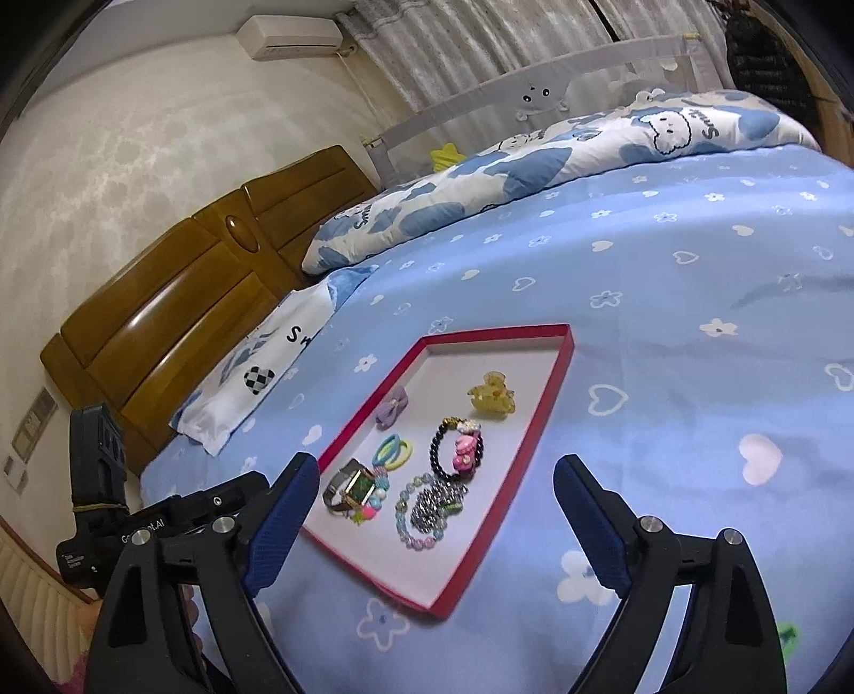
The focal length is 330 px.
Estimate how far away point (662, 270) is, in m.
0.325
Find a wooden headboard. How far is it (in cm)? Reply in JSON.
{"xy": [155, 297], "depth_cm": 76.2}
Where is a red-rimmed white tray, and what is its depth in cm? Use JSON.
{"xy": [440, 367], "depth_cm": 41.4}
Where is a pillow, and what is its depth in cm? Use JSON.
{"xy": [229, 394], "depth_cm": 63.6}
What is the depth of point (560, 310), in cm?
37.6
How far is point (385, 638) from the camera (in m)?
0.167
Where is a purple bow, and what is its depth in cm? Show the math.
Position in the image: (395, 401)
Edge pixels: (378, 425), (404, 389)
Size in pixels = sqrt((404 - 378)^2 + (425 - 389)^2) = 44 px
Actual size: about 5.1 cm
Distance from the camera = focal length * actual size / size in pixels = 330 * 5.1 / 44 = 38.2 cm
